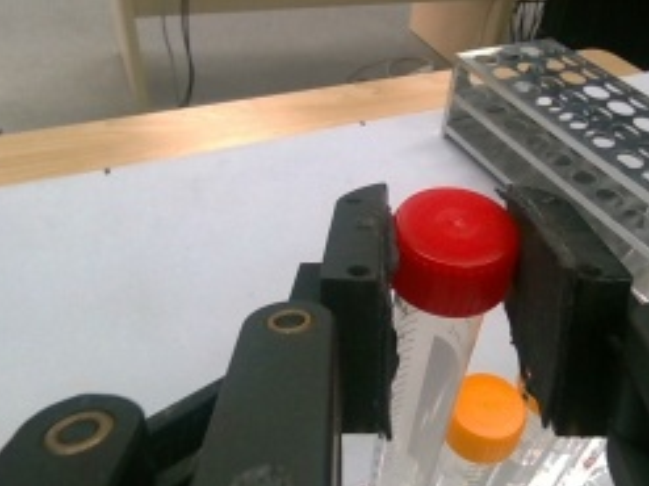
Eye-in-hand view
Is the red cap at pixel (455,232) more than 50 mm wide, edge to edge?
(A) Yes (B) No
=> B
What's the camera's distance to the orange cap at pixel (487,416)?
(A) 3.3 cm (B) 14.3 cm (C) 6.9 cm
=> B
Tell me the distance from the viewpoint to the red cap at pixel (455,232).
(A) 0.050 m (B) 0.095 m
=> B
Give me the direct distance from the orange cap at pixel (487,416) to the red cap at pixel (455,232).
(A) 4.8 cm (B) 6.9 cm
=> B
